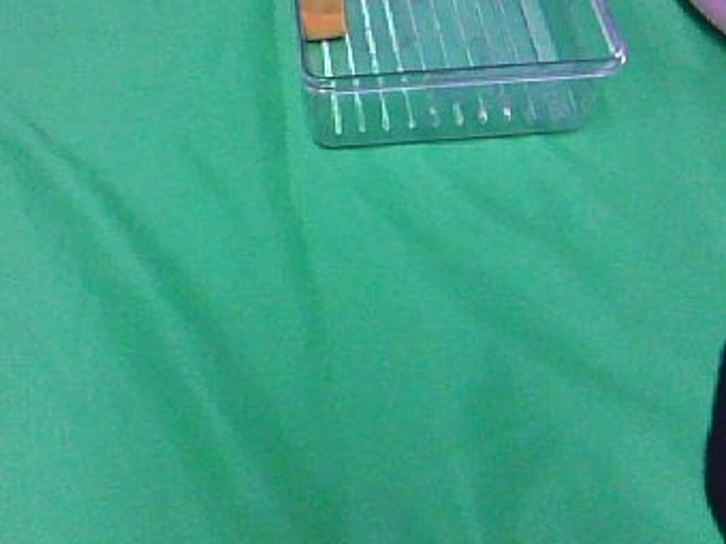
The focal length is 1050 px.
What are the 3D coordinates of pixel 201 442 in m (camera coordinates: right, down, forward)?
(-0.057, 0.060, 0.382)

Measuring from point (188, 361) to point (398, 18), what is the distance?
0.672 ft

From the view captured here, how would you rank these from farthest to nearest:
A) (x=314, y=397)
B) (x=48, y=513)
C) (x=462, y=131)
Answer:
(x=462, y=131) > (x=314, y=397) > (x=48, y=513)

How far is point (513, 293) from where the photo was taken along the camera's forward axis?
0.423m

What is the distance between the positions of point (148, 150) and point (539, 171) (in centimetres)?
16.9

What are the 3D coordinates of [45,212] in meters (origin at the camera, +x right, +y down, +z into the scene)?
(-0.131, -0.024, 0.430)

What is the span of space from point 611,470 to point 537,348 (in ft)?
0.164

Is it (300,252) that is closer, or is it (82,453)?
(82,453)

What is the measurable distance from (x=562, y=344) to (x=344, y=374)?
84 millimetres

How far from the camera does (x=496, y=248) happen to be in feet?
1.421

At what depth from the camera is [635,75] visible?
1.606 ft

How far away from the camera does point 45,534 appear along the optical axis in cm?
36.2

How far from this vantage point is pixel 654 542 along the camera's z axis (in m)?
0.375

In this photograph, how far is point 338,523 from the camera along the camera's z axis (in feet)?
1.216

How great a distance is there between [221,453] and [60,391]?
0.064m

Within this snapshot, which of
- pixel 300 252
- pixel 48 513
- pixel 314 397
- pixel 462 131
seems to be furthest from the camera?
pixel 462 131

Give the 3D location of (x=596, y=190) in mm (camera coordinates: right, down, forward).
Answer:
(98, -35, 452)

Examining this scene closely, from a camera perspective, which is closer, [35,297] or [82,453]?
[82,453]

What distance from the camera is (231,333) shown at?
405 millimetres

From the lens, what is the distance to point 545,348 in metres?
0.411

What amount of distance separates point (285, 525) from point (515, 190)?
0.170 meters

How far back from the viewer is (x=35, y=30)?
486mm

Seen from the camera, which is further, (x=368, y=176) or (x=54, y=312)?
(x=368, y=176)
